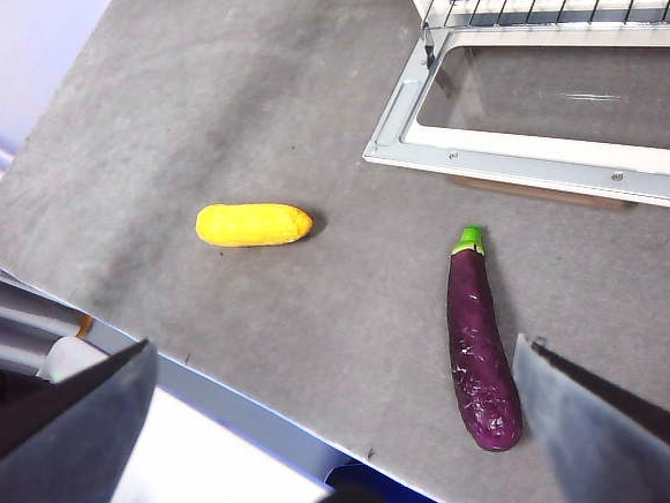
Input: Is the eggplant at [489, 405] sitting left or right of the fingertips?
Output: right
Input: wrist camera: gripper needs up or down to point at the eggplant at [489, 405]?
Output: down
Input: How far in front of the end effector tip, along its axis, is the eggplant at [489, 405]?
Output: 17cm
